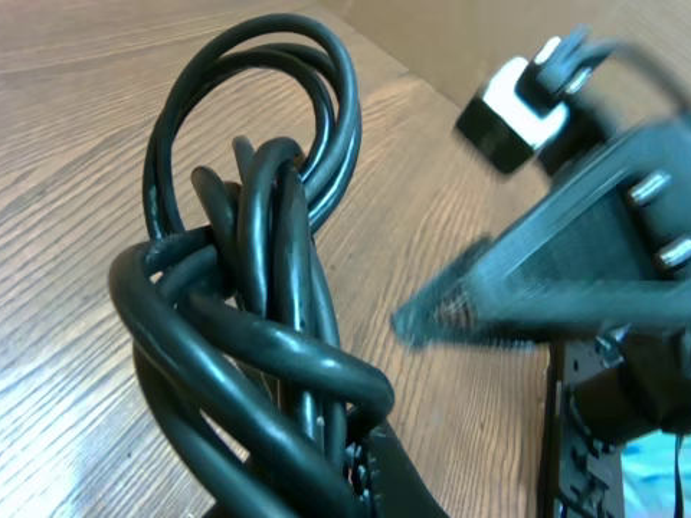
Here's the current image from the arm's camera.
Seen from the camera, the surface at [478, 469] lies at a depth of 0.384 m.
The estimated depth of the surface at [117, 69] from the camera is 0.478 m.
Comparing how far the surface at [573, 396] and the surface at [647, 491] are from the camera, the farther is the surface at [647, 491].
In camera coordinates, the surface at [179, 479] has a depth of 0.275 m.
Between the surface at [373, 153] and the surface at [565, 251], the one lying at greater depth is the surface at [373, 153].
